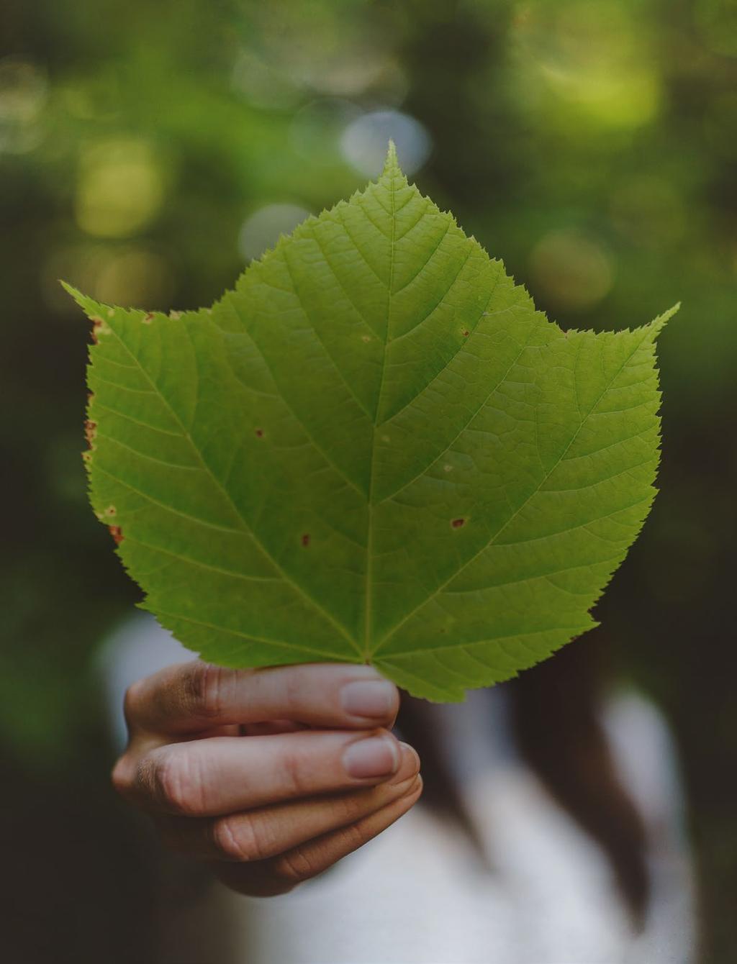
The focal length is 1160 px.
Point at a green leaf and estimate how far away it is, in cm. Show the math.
Location: (373, 452)
Edges: (88, 428), (652, 471)
Size in the image = sqrt((652 - 88)**2 + (471 - 428)**2) = 566 px
Real size ~ 11.8 cm
Distance = focal length * real size / size in the image = 1160 * 11.8 / 566 = 24.2 cm
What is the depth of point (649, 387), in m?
0.241
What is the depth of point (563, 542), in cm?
24.5
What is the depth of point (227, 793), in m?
0.305
